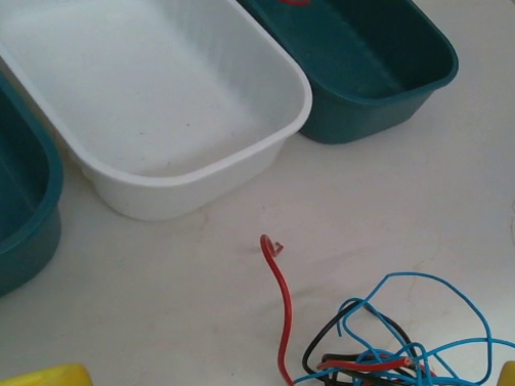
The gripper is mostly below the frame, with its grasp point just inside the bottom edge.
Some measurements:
Prompt: lateral offset of the white tray at [174, 98] from the end effector's fingertips.
Response: Should be 9.4 cm left.

Prompt: Please say if the dark teal plastic tray at [10, 165] is on the left or right of the tool.
Response: Should be left.

Prompt: In the eye-in-hand camera, how far vertically is the dark teal plastic tray at [10, 165] from the gripper's approach line?
Response: Estimate: 0.1 cm up.

Prompt: how far is the white tray at [174, 98] off the gripper line vertically in the hand cam
Response: Shift 3.0 cm up to line up.

Prompt: Advance the TCP 30 cm along its approach direction: would it remain short of the dark teal plastic tray at [10, 165]?
Response: no

